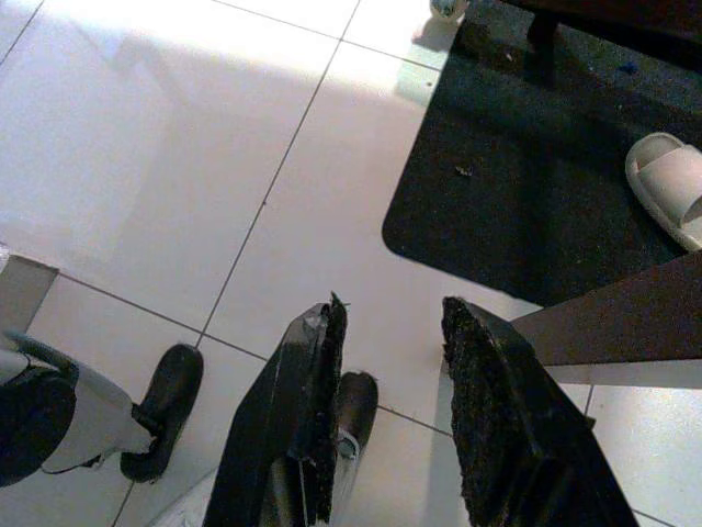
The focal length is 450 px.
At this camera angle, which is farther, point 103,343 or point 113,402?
point 103,343

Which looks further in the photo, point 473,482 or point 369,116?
point 369,116

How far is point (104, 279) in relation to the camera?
0.708m

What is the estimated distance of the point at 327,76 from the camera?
822mm

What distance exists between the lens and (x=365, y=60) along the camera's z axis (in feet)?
2.726

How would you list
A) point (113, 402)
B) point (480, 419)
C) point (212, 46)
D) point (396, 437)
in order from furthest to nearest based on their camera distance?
point (212, 46) → point (396, 437) → point (113, 402) → point (480, 419)

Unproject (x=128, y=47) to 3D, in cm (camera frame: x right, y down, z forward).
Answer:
(-42.6, -40.3, 84.8)

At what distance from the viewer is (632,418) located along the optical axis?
63.8cm

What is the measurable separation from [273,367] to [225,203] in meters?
0.695

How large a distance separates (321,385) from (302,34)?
35.11 inches

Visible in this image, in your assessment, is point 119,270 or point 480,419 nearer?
point 480,419

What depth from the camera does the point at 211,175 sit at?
756 mm

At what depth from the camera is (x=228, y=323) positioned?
69.1 cm

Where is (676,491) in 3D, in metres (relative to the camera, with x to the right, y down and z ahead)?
(0.441, 0.316, 0.605)

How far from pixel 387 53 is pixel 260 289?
1.629ft

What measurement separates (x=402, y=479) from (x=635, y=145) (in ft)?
2.120

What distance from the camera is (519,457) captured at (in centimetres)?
6.8

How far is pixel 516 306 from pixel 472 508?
0.627m

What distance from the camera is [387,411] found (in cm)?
64.2

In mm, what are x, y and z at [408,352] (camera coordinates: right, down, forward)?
(86, 142, 670)

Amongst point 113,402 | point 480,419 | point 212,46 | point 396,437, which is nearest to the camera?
point 480,419

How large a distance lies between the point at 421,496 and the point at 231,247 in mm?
463

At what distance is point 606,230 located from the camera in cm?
70.7
